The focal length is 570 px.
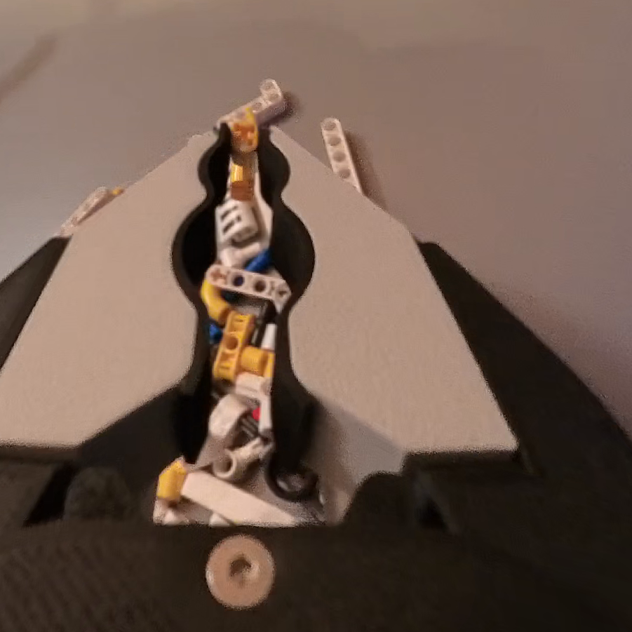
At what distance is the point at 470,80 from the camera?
0.21m

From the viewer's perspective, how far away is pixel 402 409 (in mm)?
74

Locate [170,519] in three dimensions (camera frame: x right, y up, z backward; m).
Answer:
(-0.043, -0.056, -0.179)

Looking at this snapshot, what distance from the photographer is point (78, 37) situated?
307 millimetres

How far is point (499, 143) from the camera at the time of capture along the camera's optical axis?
0.19 metres

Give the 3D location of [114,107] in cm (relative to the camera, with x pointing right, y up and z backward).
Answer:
(-10.5, 10.9, -26.9)

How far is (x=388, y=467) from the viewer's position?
72mm

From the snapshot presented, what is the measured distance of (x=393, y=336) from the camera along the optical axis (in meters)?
0.08

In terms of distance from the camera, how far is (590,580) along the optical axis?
64 millimetres

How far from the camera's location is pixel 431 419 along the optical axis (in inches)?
2.90

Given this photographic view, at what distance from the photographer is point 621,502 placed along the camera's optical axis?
0.229 feet

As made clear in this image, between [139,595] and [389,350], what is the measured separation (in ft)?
0.14

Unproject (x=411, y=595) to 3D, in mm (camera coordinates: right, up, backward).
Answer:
(8, -22, -57)
